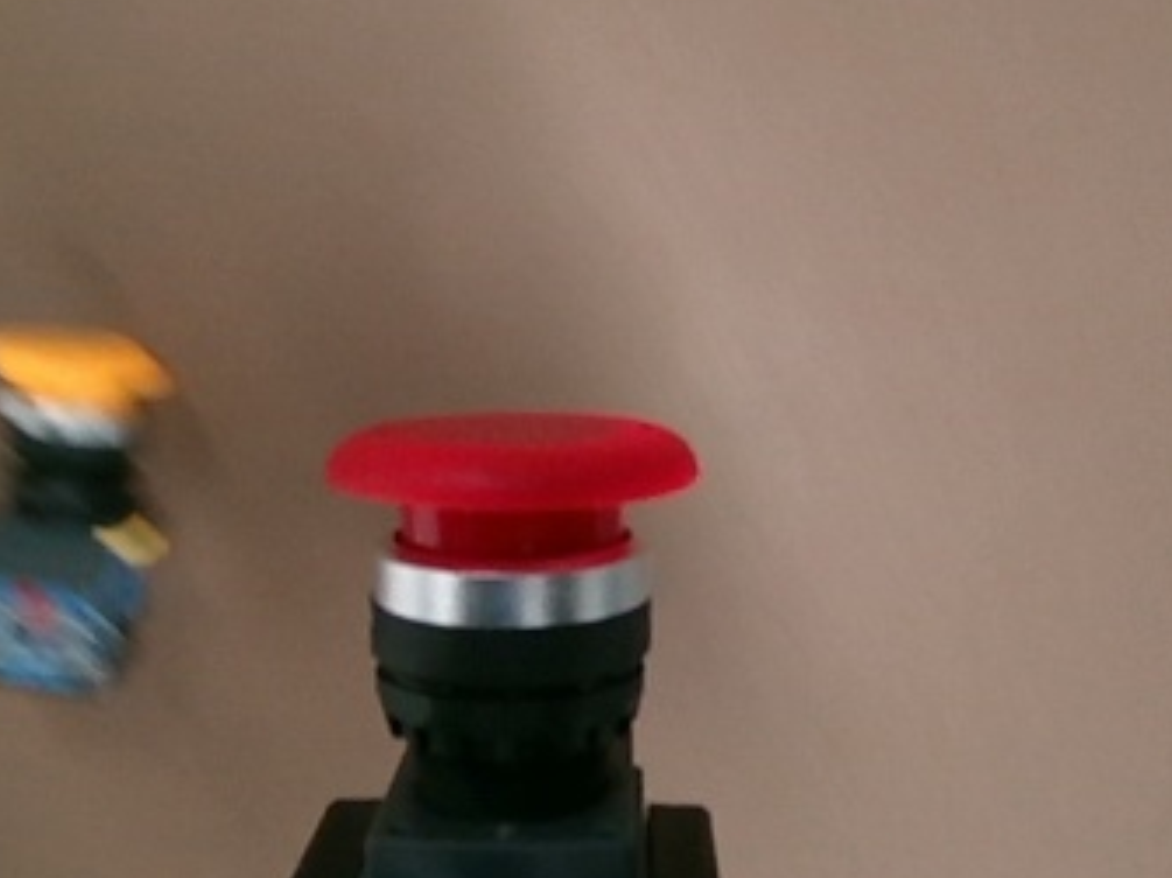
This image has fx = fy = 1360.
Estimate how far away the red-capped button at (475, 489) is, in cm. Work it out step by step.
Real size ≈ 3.5 cm
Edge pixels: (344, 489), (673, 489)
Size in the image = 673 - 344 = 329 px
Depth = focal length * real size / size in the image = 1360 * 3.5 / 329 = 14.5 cm
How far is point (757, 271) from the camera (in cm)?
33.4
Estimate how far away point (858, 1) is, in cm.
32.9
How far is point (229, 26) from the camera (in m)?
0.325
